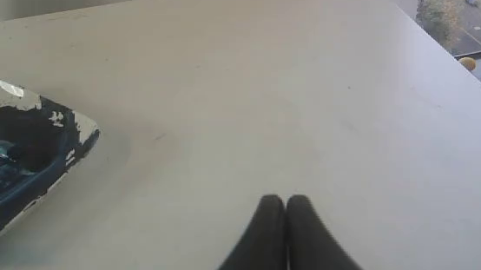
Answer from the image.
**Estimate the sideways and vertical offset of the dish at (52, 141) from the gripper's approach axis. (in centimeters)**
20.3 centimeters to the left / 8.6 centimeters down.

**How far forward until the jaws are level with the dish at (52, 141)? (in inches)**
10.3 inches.

